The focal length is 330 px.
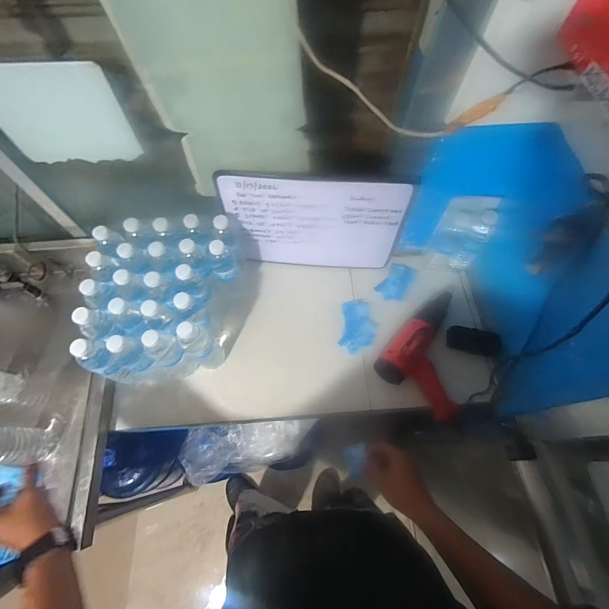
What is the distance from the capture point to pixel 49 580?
39.8 centimetres

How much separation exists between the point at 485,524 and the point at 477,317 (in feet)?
3.676

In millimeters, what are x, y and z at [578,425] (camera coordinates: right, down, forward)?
(826, 363, 1004)

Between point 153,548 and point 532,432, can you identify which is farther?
point 153,548

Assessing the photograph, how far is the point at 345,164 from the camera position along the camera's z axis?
2.958ft

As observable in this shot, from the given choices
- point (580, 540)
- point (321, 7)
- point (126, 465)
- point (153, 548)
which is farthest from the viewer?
point (153, 548)

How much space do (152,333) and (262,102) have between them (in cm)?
43.0

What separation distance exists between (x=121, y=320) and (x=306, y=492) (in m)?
1.095

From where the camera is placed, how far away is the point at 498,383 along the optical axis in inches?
28.53

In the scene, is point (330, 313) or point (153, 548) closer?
point (330, 313)

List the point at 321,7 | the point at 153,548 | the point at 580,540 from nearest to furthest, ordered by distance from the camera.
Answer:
the point at 580,540 < the point at 321,7 < the point at 153,548

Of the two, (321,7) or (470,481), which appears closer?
(321,7)

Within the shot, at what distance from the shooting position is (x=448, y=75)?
49.9 cm

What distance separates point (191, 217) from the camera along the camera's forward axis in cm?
70.6

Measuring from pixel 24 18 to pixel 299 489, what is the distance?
5.193 feet

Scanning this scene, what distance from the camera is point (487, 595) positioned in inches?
16.88

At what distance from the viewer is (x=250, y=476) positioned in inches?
54.16

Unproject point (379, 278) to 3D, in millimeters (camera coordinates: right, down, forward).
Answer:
(198, -68, 877)

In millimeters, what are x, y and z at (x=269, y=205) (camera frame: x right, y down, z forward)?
(-73, -210, 707)

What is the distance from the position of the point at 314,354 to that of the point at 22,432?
0.576 m

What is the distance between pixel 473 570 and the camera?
1.465 feet

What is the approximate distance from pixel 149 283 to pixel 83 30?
0.499 metres

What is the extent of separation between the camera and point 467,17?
0.434m
